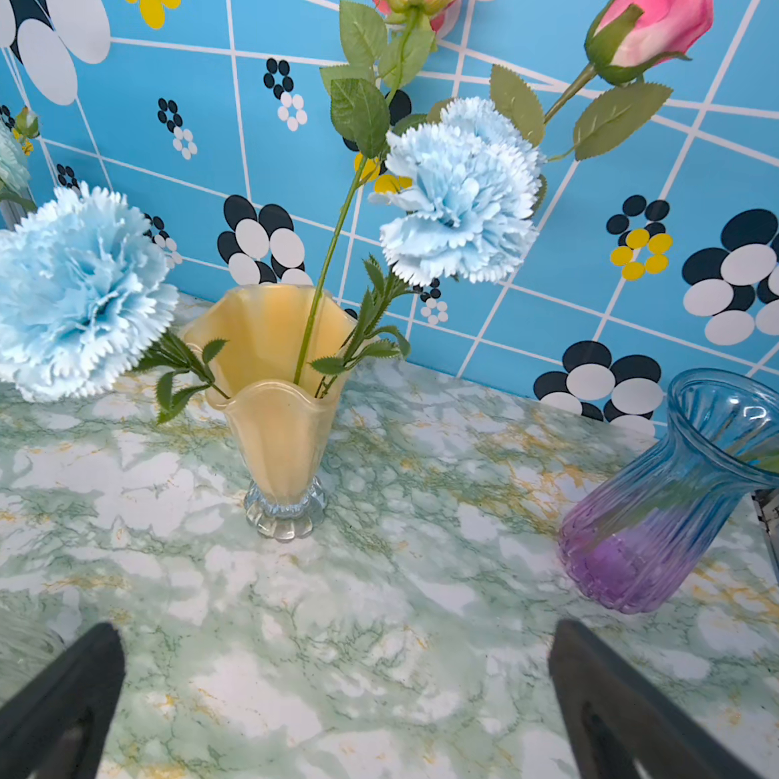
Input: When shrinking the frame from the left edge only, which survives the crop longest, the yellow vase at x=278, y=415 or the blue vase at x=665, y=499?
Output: the blue vase
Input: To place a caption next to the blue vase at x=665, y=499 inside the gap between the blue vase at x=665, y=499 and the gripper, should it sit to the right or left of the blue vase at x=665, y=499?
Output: left
